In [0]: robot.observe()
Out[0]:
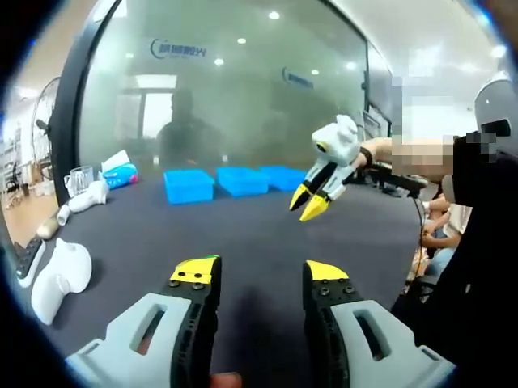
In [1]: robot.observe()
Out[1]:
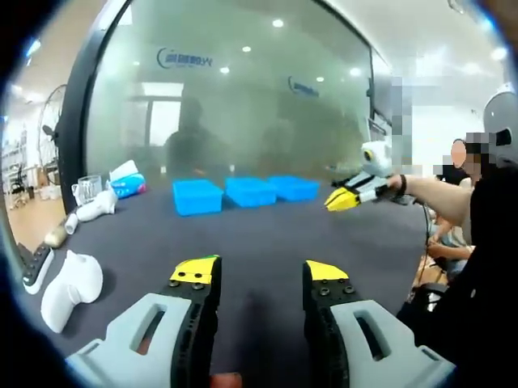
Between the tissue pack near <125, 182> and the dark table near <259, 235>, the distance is 0.461 m.
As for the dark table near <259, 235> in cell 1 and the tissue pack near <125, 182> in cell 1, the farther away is the tissue pack.
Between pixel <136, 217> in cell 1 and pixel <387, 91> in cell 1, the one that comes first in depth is pixel <136, 217> in cell 1.
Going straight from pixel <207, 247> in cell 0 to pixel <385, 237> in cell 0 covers 0.338 m.
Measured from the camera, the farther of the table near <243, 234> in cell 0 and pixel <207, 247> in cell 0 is the table near <243, 234> in cell 0.
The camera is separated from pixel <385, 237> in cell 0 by 0.282 m.
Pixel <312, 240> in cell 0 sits 0.276 m from the camera.
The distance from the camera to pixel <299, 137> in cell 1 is 0.872 m.
